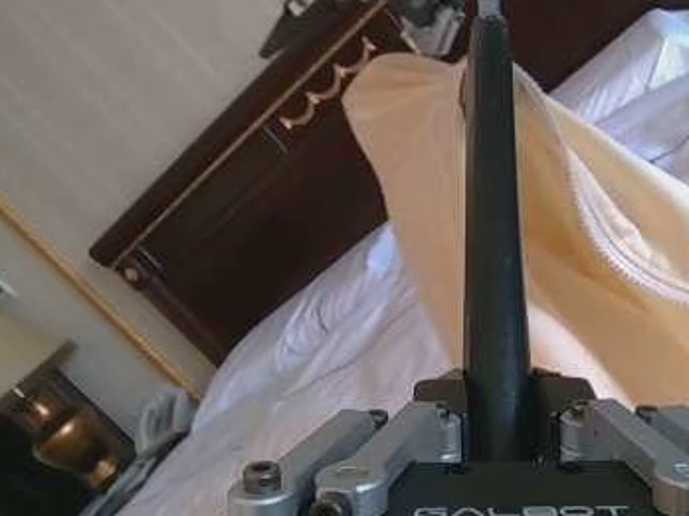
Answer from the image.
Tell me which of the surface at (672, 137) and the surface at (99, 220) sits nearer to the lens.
The surface at (672, 137).

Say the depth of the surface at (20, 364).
The surface at (20, 364) sits about 2.6 meters away.

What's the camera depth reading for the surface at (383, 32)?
Somewhere near 2.0 meters.

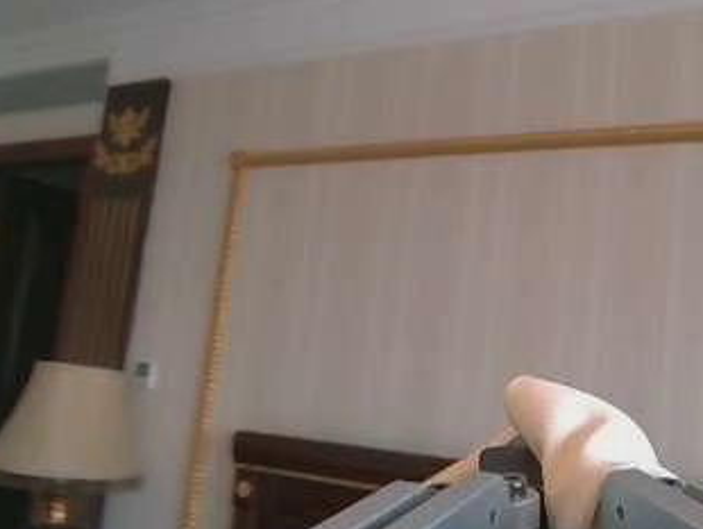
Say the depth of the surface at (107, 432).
The surface at (107, 432) sits about 2.6 meters away.

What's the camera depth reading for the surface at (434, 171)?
Somewhere near 2.4 meters.

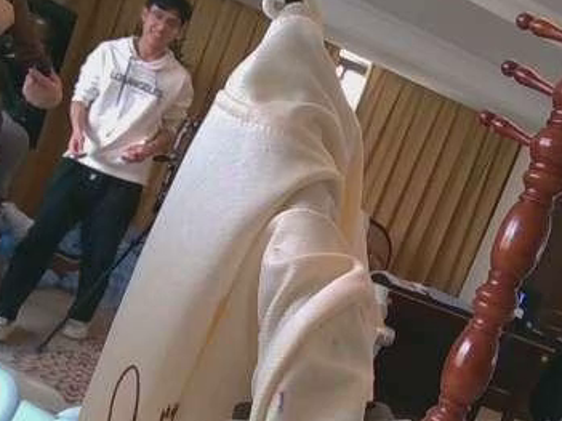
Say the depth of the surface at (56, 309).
The surface at (56, 309) sits about 3.5 meters away.

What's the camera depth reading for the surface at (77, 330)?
Somewhere near 3.1 meters.

